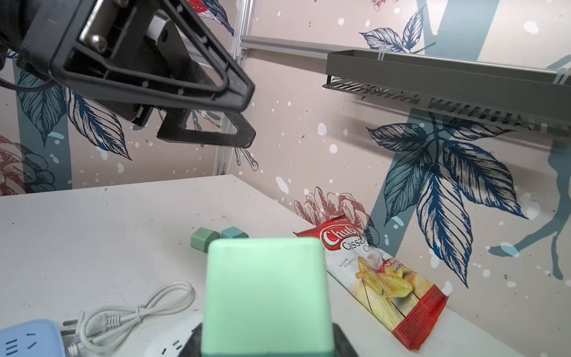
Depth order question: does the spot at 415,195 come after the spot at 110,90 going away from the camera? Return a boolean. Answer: True
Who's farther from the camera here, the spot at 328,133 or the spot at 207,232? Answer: The spot at 328,133.
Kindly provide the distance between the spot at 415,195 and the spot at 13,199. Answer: 32.9 inches.
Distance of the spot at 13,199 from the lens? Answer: 18.0 inches.
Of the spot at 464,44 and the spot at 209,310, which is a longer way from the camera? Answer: The spot at 464,44.
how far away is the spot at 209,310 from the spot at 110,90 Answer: 4.1 inches.
